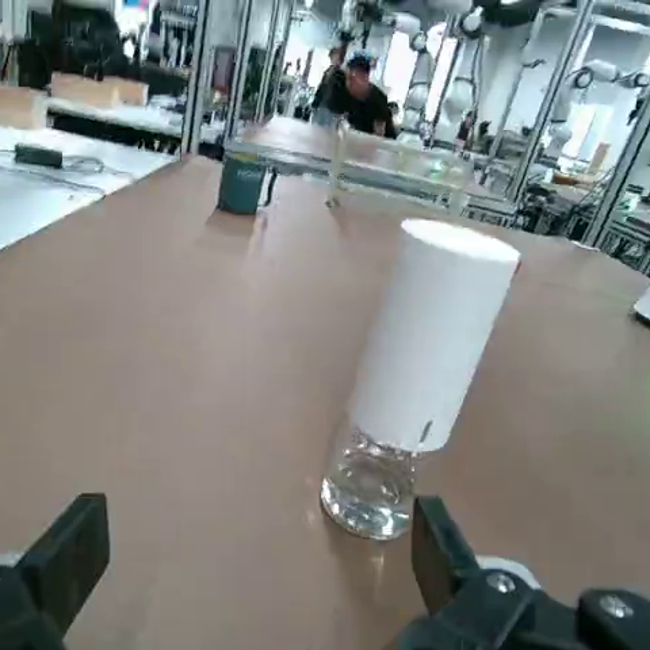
the white cylindrical lid @ (454, 274) L/R of the gripper ... right
gripper-frame vertical shift to the white cylindrical lid @ (454, 274) (meters) ... 0.066 up
remaining stroke from the fingertips to the white cylindrical lid @ (454, 274) (meters) ... 0.097
